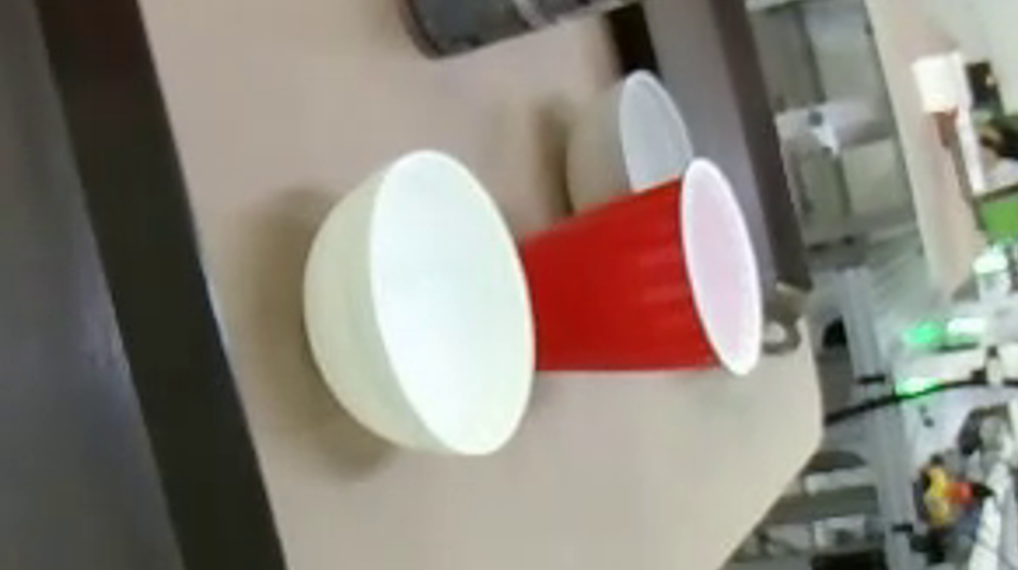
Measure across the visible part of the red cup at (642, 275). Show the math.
Actual size ≈ 7.3 cm
Opposite edges: (630, 198), (657, 367)
Apparent size = √((657 - 630)² + (367 - 198)²) = 171 px
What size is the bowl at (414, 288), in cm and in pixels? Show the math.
Actual size ≈ 10.5 cm
Opposite edges: (419, 152), (419, 449)
Apparent size = 449 - 152 = 297 px
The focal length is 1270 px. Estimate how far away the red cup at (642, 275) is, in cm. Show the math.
Depth = focal length × actual size / apparent size = 1270 × 7.3 / 171 = 54.2 cm
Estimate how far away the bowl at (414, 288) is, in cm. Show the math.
Depth = focal length × actual size / apparent size = 1270 × 10.5 / 297 = 44.9 cm
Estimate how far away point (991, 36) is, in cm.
359.4
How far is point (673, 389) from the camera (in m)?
0.758
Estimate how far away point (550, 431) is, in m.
0.618
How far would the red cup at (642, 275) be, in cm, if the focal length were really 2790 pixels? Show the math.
Depth = focal length × actual size / apparent size = 2790 × 7.3 / 171 = 119.1 cm
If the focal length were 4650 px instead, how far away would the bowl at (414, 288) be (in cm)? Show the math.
Depth = focal length × actual size / apparent size = 4650 × 10.5 / 297 = 164.4 cm
